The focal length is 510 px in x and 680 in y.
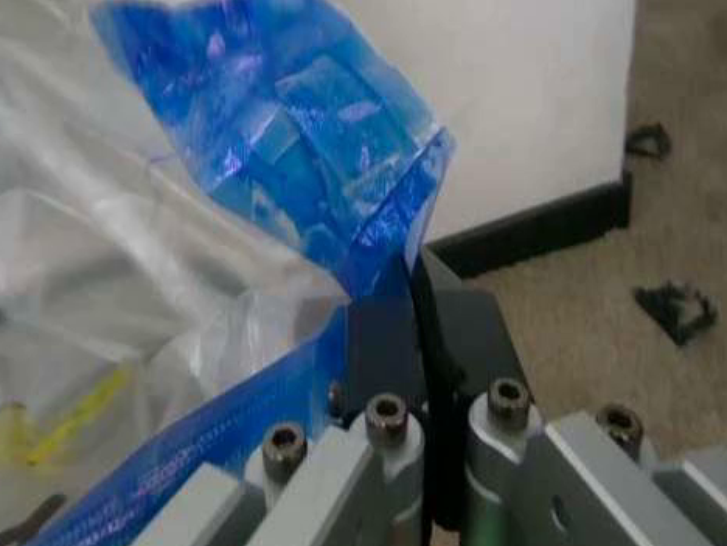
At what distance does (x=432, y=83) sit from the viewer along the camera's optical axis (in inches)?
18.92

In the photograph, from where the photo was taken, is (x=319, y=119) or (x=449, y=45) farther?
(x=449, y=45)

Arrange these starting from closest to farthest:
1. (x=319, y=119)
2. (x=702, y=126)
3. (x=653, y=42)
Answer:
1. (x=319, y=119)
2. (x=702, y=126)
3. (x=653, y=42)

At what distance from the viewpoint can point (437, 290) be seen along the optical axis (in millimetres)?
118

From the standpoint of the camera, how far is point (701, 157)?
653 mm

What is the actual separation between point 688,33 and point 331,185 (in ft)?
3.20

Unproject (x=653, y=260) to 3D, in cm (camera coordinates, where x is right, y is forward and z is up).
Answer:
(32.0, 55.6, 1.0)

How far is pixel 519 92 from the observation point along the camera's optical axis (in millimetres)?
498

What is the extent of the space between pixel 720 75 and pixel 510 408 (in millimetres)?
894

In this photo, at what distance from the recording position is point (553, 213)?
0.57m

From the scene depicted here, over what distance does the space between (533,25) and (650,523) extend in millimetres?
468

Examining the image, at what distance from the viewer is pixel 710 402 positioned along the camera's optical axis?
0.44 m

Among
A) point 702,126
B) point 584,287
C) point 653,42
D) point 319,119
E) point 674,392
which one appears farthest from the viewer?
point 653,42

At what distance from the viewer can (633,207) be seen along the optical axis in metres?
0.61

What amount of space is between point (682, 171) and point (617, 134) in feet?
0.57

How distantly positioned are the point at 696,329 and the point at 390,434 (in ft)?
1.69

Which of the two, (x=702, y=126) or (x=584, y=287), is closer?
(x=584, y=287)

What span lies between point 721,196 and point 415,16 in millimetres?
424

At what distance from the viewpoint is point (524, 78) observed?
0.49 metres

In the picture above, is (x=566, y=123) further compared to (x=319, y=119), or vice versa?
(x=566, y=123)

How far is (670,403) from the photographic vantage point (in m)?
0.45

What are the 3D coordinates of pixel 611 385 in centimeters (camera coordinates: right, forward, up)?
(23.2, 47.1, -7.8)

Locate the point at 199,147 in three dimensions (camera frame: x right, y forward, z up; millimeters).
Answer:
(-46, 140, 26)
